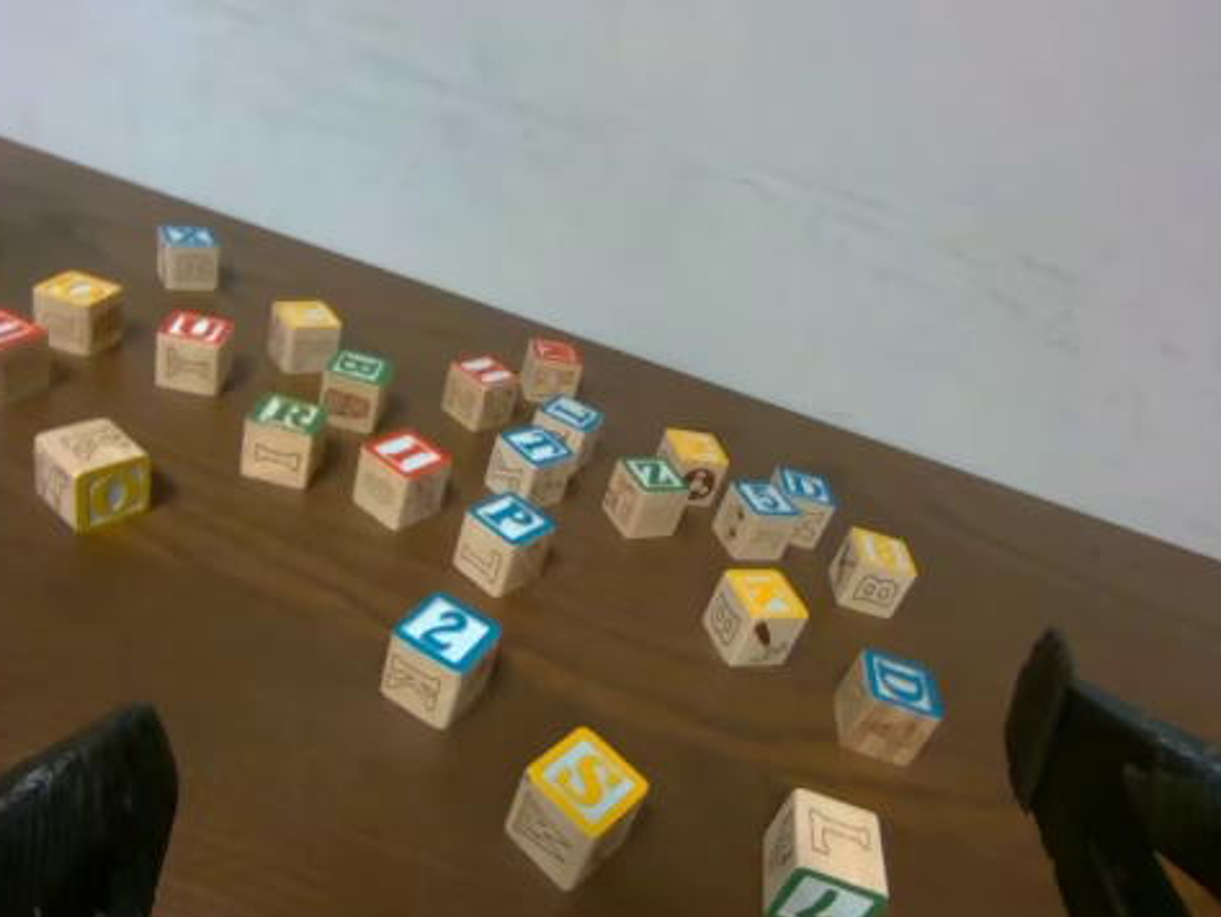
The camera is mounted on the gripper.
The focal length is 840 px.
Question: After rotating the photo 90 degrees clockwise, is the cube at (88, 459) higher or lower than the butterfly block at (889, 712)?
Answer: Higher.

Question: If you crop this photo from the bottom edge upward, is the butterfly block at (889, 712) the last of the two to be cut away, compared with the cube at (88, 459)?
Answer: No.

